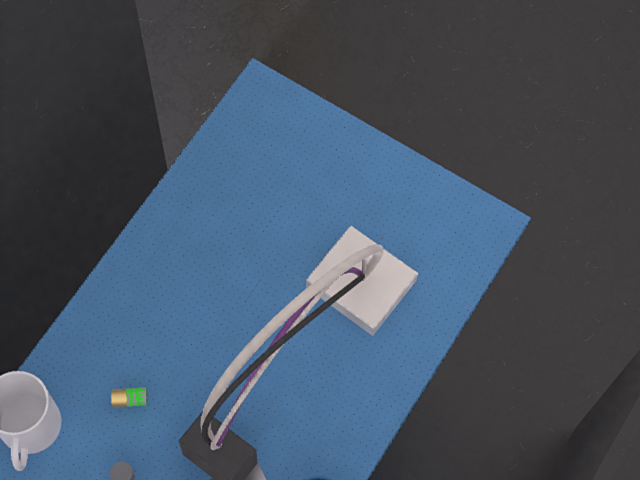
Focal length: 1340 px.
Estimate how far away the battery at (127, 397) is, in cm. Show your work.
True size: about 5.1 cm
Opposite edges: (111, 398), (147, 396)
Apparent size = sqrt((147 - 111)^2 + (398 - 396)^2) = 36 px
Distance = focal length * true size / apparent size = 1340 * 5.1 / 36 = 189.8 cm
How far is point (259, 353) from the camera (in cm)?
198.6
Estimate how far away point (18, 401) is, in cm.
194.6
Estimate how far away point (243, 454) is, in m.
1.84
